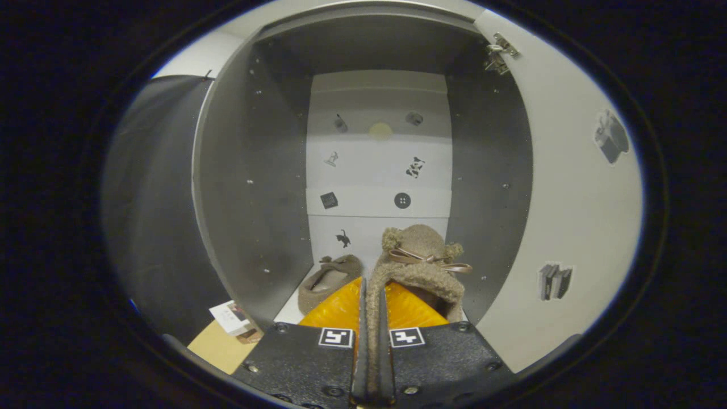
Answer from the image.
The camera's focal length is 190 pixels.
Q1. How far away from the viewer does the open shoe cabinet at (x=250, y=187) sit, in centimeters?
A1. Estimated at 23.1 cm.

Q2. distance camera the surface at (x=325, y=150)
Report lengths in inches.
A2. Approximately 16.5 in.

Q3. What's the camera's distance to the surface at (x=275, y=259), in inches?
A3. It's 11.9 in away.

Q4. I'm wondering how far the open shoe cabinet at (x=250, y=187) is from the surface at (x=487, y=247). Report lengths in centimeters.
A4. My estimate is 37.3 cm.

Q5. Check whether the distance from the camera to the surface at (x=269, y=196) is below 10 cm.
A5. No.

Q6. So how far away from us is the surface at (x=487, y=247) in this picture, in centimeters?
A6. Maybe 24.5 cm.

